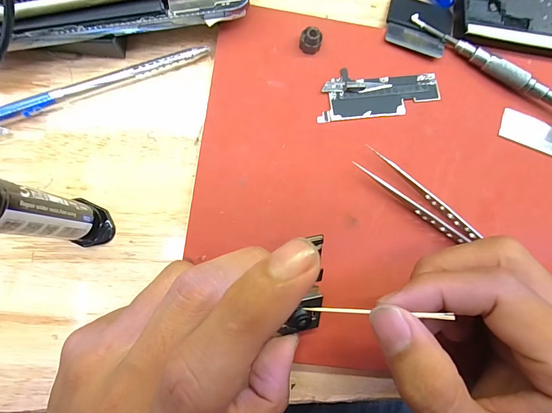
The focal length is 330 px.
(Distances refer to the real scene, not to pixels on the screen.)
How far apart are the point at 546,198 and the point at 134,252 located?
241mm

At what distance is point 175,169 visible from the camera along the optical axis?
18.5cm

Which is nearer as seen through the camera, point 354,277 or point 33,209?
point 33,209

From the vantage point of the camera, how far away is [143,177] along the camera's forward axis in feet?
0.60

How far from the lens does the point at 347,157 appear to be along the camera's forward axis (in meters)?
0.19

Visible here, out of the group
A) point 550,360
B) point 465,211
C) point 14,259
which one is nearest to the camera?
point 550,360

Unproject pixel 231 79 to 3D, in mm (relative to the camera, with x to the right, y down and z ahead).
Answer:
(-25, -71, 188)

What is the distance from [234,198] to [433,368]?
11.7 centimetres

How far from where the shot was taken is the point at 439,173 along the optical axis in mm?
194

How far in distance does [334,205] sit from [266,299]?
11.0 centimetres

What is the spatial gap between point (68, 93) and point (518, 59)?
0.877 feet

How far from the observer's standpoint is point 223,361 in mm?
82

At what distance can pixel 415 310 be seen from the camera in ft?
0.44

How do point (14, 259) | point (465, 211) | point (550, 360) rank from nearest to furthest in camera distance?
point (550, 360)
point (14, 259)
point (465, 211)

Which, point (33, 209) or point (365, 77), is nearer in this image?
point (33, 209)

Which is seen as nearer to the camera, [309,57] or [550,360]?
[550,360]

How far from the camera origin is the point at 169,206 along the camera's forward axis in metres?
0.18

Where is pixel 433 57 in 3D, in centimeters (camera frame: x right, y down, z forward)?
(9.4, -8.9, 20.0)

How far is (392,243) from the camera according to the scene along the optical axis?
0.609 feet

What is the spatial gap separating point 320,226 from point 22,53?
0.19 meters

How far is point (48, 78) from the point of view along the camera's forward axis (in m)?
0.18

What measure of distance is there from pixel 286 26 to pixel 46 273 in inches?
7.38

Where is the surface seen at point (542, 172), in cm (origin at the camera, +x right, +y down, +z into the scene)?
(16.1, -2.1, 20.1)
